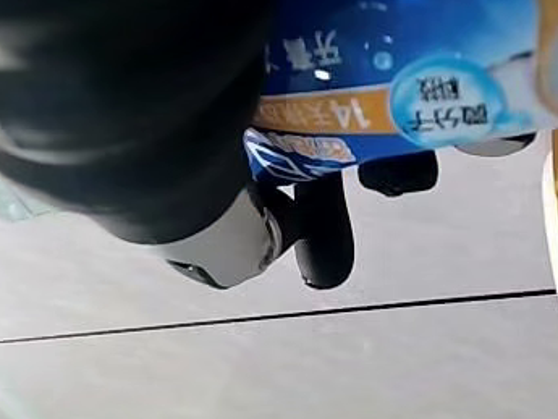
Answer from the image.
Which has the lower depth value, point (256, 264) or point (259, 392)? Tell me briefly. Point (256, 264).
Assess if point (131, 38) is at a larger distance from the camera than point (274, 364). nope
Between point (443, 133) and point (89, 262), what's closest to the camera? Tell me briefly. Should be point (443, 133).
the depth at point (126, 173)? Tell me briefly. Maybe 75mm.
